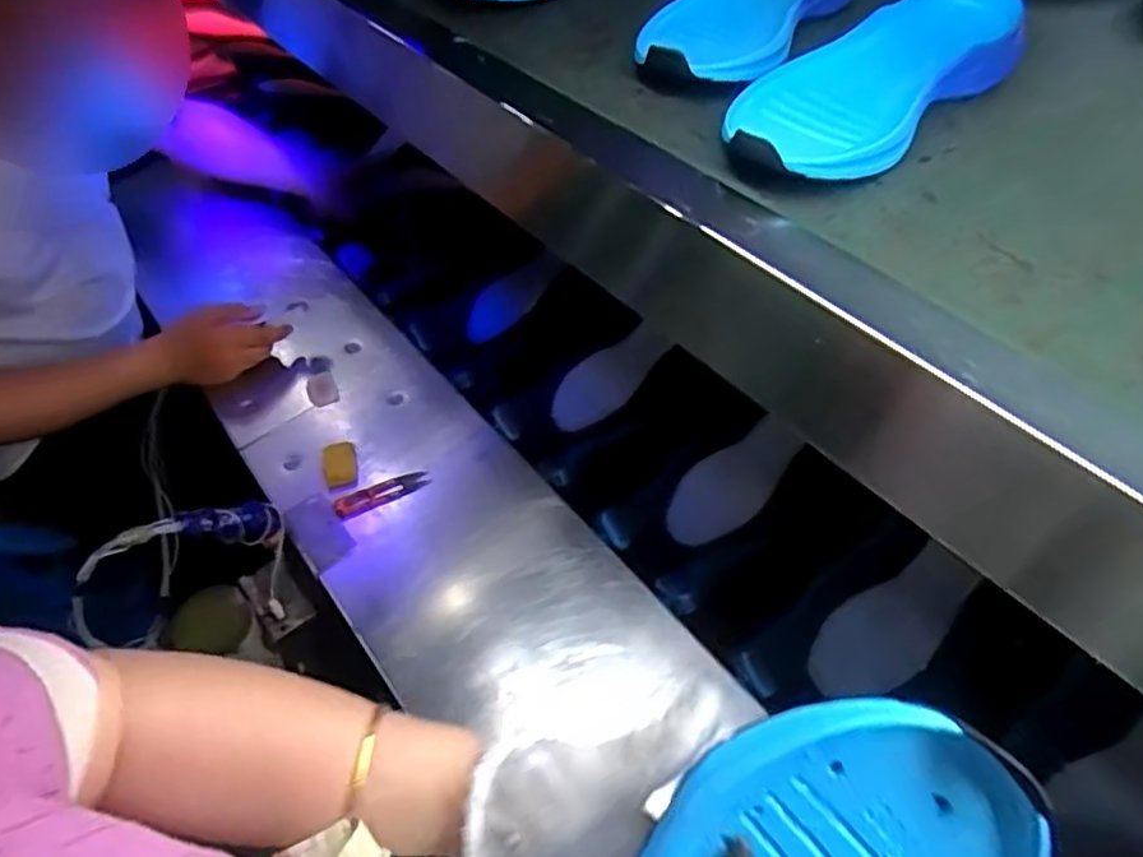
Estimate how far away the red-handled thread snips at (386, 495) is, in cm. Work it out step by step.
Edge pixels: (334, 512), (428, 474)
Physical span ≈ 10.7 cm
Span in the image = √((428 - 334)² + (512 - 474)²) = 101 px
Focal length ≈ 750 px
Distance = focal length × physical span / span in the image = 750 × 10.7 / 101 = 79.5 cm
